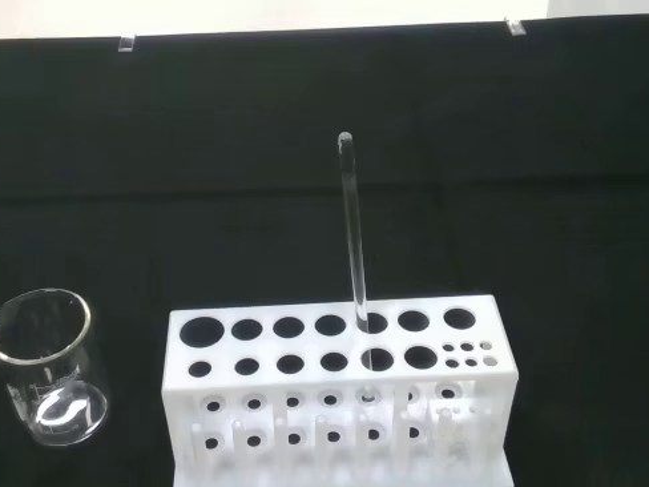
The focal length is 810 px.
**Which of these two is further from the camera: the spot at pixel (597, 71), the spot at pixel (484, 425)?**
The spot at pixel (597, 71).

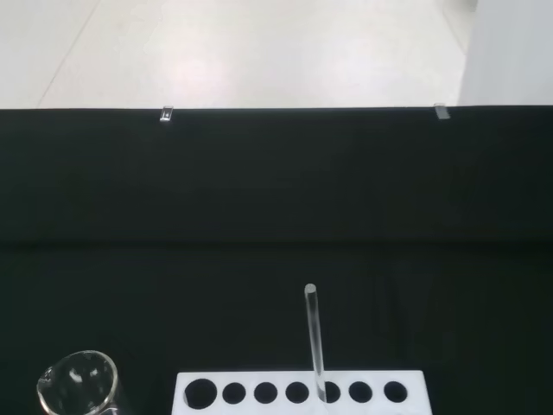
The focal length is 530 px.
**Which of these two is further from the camera: the spot at pixel (83, 54), the rod at (315, 341)?**
The spot at pixel (83, 54).

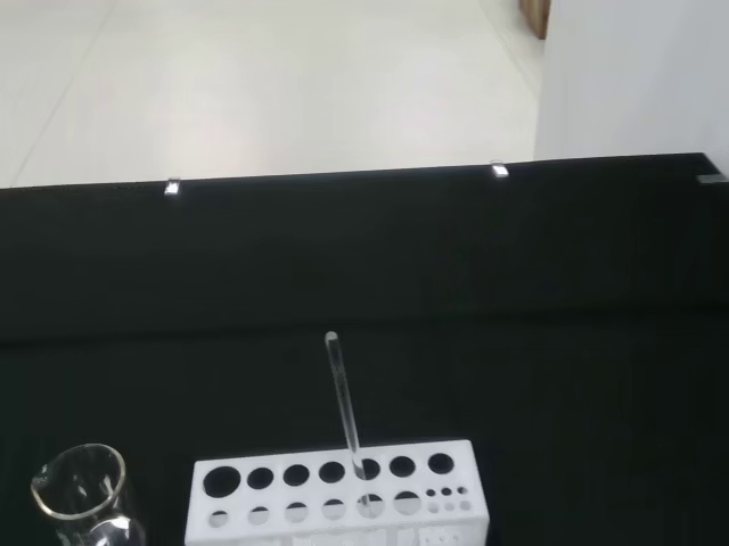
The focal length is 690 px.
**Which of these two is further from the camera: the spot at pixel (516, 269), the rod at (343, 403)?**
The spot at pixel (516, 269).

